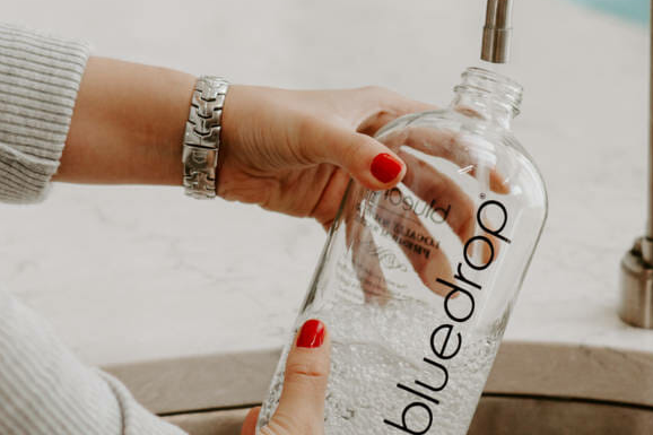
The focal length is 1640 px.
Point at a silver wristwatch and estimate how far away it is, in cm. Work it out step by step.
Position in the image: (203, 137)
Endpoints: (197, 197), (210, 76)
Apparent span = √((210 - 197)² + (197 - 76)²) = 122 px
Real span ≈ 5.8 cm
Distance = focal length × real span / apparent span = 1640 × 5.8 / 122 = 78.0 cm
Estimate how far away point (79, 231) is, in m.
0.902
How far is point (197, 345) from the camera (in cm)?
77.5
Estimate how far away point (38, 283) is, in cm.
84.0
